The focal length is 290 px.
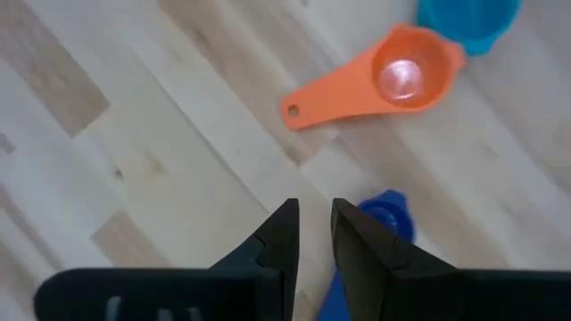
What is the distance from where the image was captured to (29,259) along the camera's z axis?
0.821ft

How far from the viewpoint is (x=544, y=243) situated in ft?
0.767

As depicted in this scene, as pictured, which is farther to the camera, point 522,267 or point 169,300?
point 522,267

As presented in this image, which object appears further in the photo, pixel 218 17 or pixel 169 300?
pixel 218 17

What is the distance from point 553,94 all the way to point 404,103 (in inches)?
5.08

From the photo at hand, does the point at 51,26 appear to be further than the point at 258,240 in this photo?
Yes

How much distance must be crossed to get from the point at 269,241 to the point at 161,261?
21.4 cm

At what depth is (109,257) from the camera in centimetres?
24.8

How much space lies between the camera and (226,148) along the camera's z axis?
9.62 inches

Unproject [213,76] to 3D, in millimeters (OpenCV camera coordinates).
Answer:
(-63, -71, 245)

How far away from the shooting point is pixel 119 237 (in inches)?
9.74

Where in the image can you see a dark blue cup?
(384, 218)

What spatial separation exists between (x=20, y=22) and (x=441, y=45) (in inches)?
13.67

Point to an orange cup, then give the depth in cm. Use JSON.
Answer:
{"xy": [392, 80], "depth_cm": 22.3}

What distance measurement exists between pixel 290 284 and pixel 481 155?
23.4cm

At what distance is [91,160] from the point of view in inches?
9.79

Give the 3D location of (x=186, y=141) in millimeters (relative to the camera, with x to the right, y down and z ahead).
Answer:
(-87, -16, 246)

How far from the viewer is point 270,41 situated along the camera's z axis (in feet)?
0.798

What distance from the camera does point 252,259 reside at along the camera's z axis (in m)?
0.062
